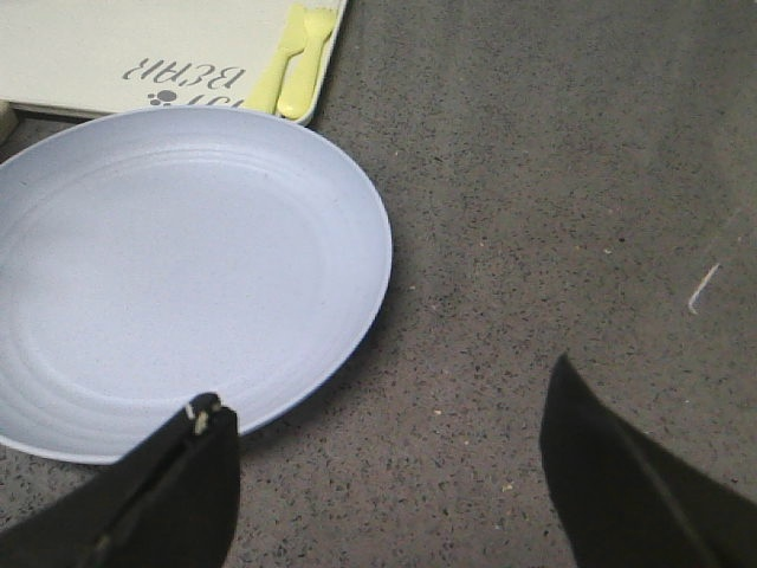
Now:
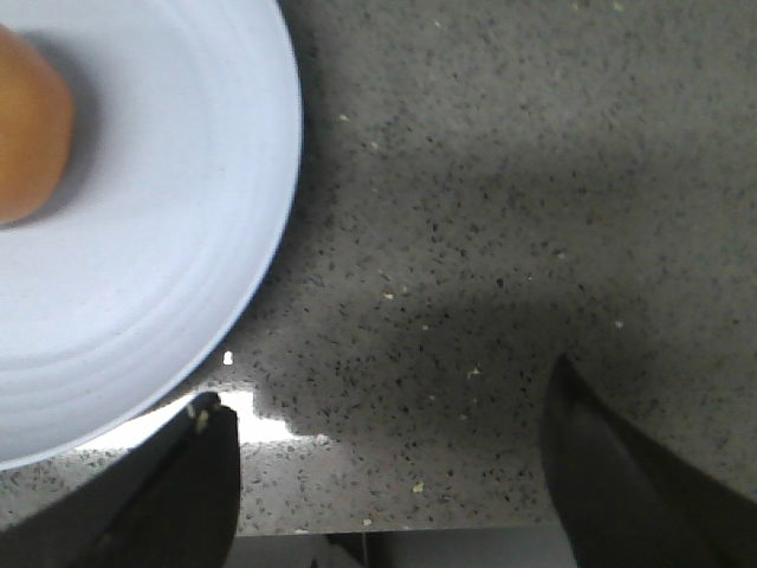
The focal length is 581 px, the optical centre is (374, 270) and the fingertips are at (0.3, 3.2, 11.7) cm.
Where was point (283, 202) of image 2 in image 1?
[369, 316]
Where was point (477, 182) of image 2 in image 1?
[510, 342]
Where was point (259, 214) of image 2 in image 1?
[348, 327]
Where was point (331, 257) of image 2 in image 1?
[394, 377]
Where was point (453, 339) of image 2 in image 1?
[490, 456]
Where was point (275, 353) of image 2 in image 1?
[337, 443]
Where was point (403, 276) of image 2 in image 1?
[450, 399]
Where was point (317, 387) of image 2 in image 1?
[369, 478]
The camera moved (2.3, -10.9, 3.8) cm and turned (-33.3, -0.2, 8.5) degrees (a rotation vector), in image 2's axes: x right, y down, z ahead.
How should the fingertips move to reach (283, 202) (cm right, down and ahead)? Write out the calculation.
Same point in image 1: (369, 316)
Lens distortion: small
Corrected for the turn = (369, 316) rotated by (33.3, 0.2, -8.5) degrees = (350, -47)
Disparity in y = -47 - 202 = -249 px
Pixels from centre = -47 - 270 = -317 px
Depth = (focal length * move down - pixels from centre * move ahead) / disparity = (581 * (-10.9) - (-317) * 3.8) / (-249) = (-6332.9 - (-1204.6)) / (-249) = -5128.3 / (-249) = 20.6 cm
Right of the camera = (x - centre x) * depth / focal length = (283 - 374) * 20.6 / 581 = -3.2 cm
Down from the camera = (y - centre y) * depth / focal length = (202 - 270) * 20.6 / 581 = -2.4 cm
Offset = (right, down, depth) - fingertips = (-3.2, -2.4, 20.6) - (0.3, 3.2, 11.7) = (-3.5, -5.6, 8.9) cm
Between the fingers? no
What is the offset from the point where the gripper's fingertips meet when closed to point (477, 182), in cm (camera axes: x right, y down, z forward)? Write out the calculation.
Same point in image 1: (510, 342)
Lens distortion: small
Corrected for the turn = (510, 342) rotated by (33.3, 0.2, -8.5) degrees = (511, -40)
Disparity in y = -40 - 182 = -222 px
Pixels from centre = -40 - 270 = -310 px
Depth = (focal length * move down - pixels from centre * move ahead) / disparity = (581 * (-10.9) - (-310) * 3.8) / (-222) = (-6332.9 - (-1178)) / (-222) = -5154.9 / (-222) = 23.2 cm
Right of the camera = (x - centre x) * depth / focal length = (477 - 374) * 23.2 / 581 = 4.1 cm
Down from the camera = (y - centre y) * depth / focal length = (182 - 270) * 23.2 / 581 = -3.5 cm
Offset = (right, down, depth) - fingertips = (4.1, -3.5, 23.2) - (0.3, 3.2, 11.7) = (3.8, -6.7, 11.5) cm
Between the fingers? no
